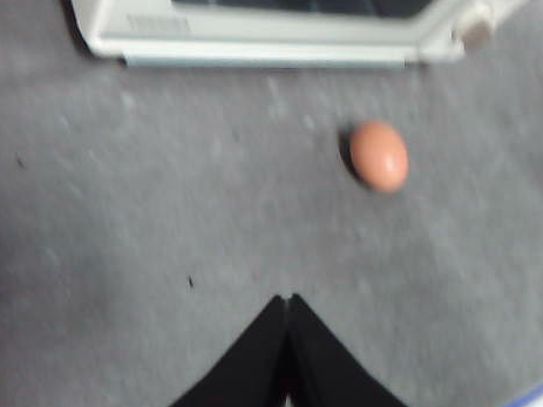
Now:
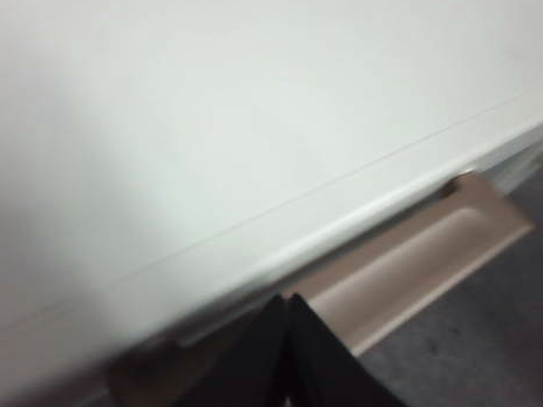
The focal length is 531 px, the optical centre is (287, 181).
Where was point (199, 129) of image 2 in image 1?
out of view
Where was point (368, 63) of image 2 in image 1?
out of view
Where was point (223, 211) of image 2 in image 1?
out of view
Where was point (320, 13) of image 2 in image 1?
out of view
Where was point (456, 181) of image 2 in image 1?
out of view
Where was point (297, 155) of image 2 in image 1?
out of view
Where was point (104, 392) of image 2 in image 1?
out of view
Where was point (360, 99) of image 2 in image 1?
out of view
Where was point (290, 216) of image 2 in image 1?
out of view
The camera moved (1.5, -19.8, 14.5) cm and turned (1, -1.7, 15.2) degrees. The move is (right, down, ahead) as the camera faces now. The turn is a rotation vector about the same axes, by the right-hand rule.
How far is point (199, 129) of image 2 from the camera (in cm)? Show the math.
Match in image 1: out of view, so can't triangulate
Estimated depth ≈ 14.2 cm
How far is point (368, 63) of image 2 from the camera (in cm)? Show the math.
Match in image 1: out of view, so can't triangulate
Estimated depth ≈ 17.9 cm
